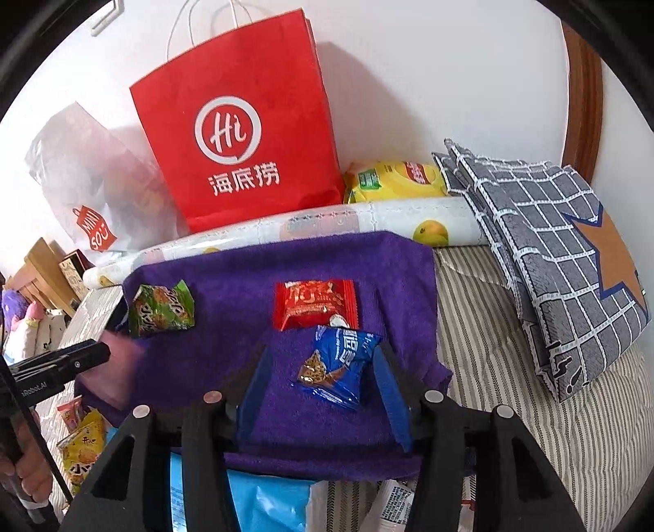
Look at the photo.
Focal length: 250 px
> Depth of the blue packet seen at column 339, row 364 from the viewer? Roughly is fine. Don't use digits.
Seventeen centimetres
> At what distance from the camera does the green snack packet seen at column 162, row 307 appear? Roughly is fine. Don't use digits.
Twenty-two centimetres
> From this vantage point, how far off is the red packet seen at column 315, row 303? Roughly is fine. Don't use digits.
Twenty centimetres
> Need depth of the rolled mat seen at column 327, row 221 from the camera. Roughly is fine. Don't use digits.
Twenty-five centimetres
> Compute the depth of the red paper bag seen at column 241, row 135 in camera coordinates. Roughly is fine. Don't use digits.
Twenty-three centimetres
> Does the spot at pixel column 317, row 261 fall at a range of less than 49 centimetres from the camera?
Yes
